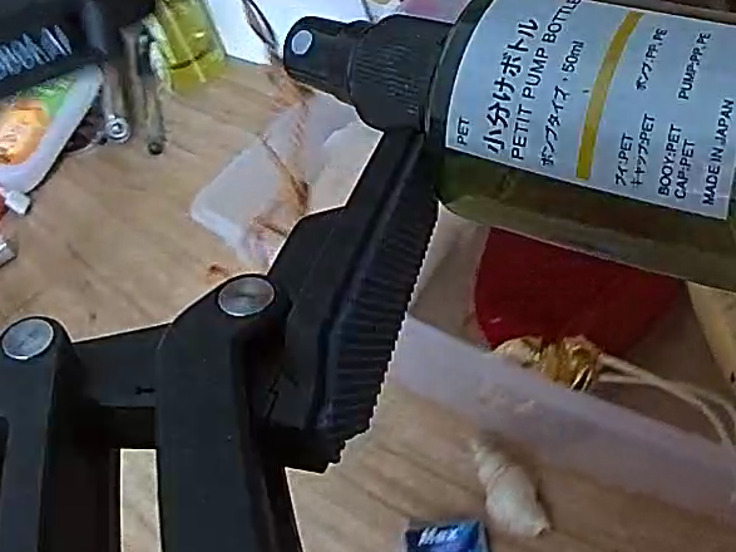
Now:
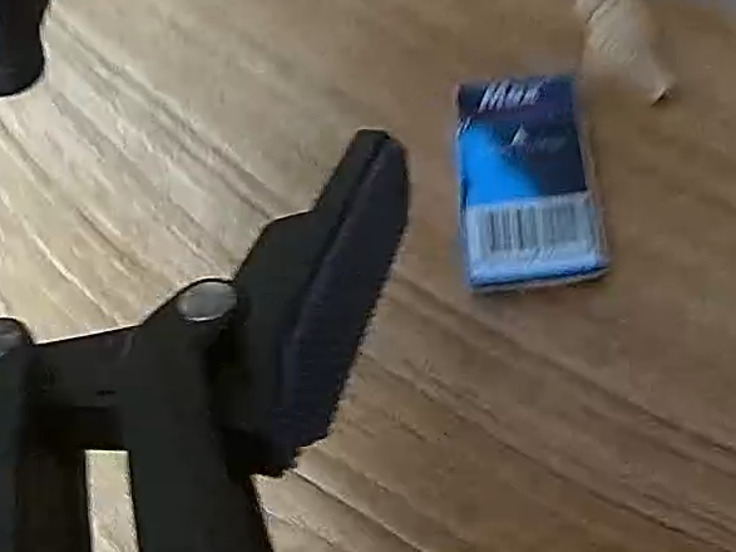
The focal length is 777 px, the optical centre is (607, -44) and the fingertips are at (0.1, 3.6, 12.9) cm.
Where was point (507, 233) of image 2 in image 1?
out of view
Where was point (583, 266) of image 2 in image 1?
out of view
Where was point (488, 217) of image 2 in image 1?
out of view
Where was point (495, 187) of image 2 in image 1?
out of view
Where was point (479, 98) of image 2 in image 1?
[419, 536]
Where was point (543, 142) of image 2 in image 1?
out of view
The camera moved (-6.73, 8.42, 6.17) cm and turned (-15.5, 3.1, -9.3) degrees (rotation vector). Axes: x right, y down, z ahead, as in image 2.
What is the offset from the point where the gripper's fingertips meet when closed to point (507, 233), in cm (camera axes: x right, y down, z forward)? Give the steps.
Same point in image 1: out of view, so can't triangulate
Estimated depth ~ 14.1 cm
Right of the camera ~ -1.9 cm
Down from the camera ~ 5.3 cm
Offset = (right, down, depth) - fingertips = (-1.9, 5.3, 14.1) - (0.1, 3.6, 12.9) = (-2.0, 1.7, 1.2) cm
Would the fingertips close on that exact spot? no
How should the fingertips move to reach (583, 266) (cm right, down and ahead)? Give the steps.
Same point in image 1: out of view, so can't triangulate
Estimated depth ~ 13.7 cm
Right of the camera ~ -0.4 cm
Down from the camera ~ 5.8 cm
Offset = (right, down, depth) - fingertips = (-0.4, 5.8, 13.7) - (0.1, 3.6, 12.9) = (-0.5, 2.2, 0.8) cm
Would the fingertips close on that exact spot? no
